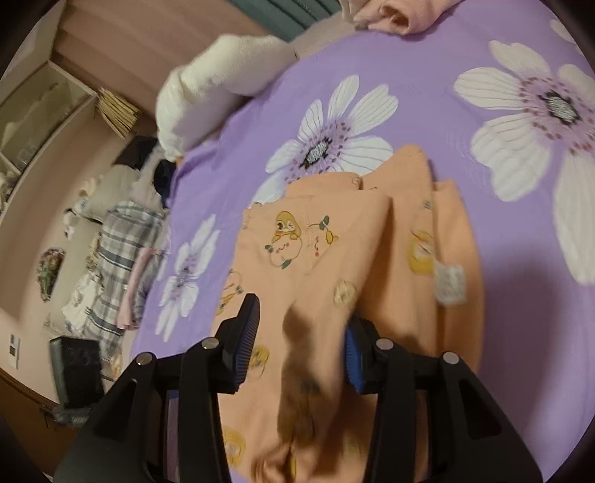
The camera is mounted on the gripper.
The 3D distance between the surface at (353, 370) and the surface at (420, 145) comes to 18.1 centimetres.
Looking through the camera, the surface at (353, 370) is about 7.3 centimetres away.
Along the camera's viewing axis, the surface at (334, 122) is 27.6 centimetres out.
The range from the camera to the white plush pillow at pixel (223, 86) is 35.9 centimetres.
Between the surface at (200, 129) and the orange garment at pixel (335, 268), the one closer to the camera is the orange garment at pixel (335, 268).
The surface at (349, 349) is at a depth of 8.2 centimetres.
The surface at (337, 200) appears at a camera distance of 14.9 centimetres.
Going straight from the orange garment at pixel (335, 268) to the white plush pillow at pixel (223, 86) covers 44.0 centimetres.
